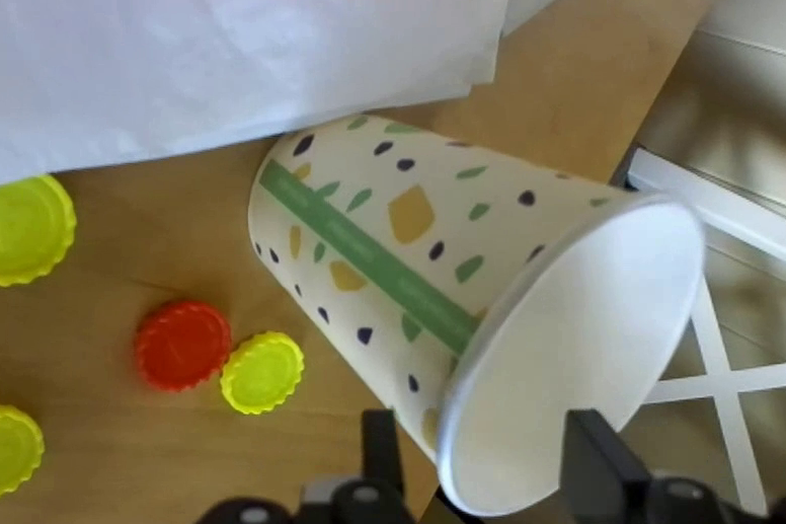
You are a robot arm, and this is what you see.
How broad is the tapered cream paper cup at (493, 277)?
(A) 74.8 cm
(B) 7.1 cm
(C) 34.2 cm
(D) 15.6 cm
B
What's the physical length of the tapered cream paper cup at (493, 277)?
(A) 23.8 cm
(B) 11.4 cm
B
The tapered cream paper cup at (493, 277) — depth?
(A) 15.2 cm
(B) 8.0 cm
A
